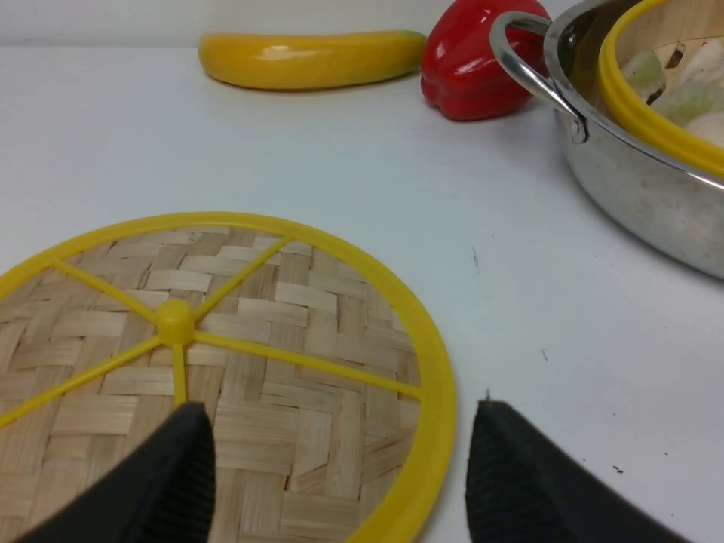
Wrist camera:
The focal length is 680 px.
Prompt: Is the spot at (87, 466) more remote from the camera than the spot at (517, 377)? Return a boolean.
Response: False

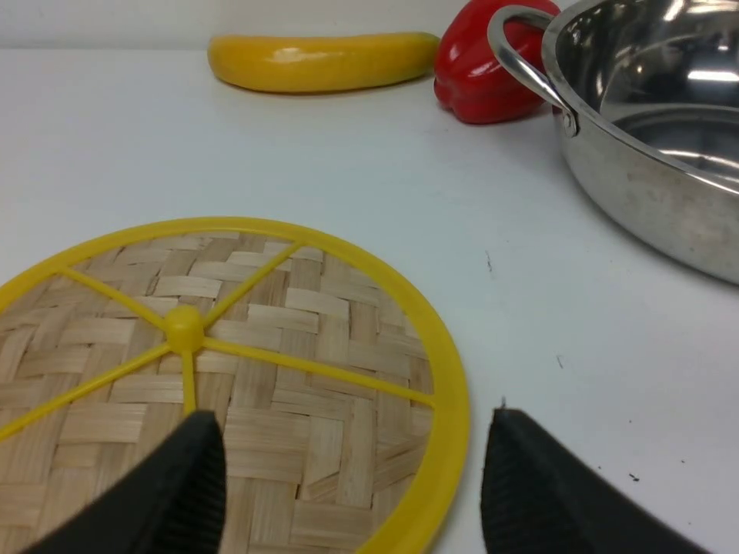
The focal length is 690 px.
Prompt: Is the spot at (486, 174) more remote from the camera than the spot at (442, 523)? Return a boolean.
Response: True

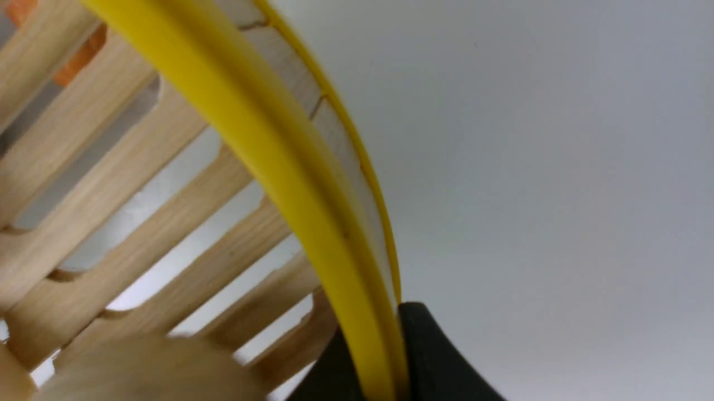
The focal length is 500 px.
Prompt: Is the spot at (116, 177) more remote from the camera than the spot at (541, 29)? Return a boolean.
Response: False

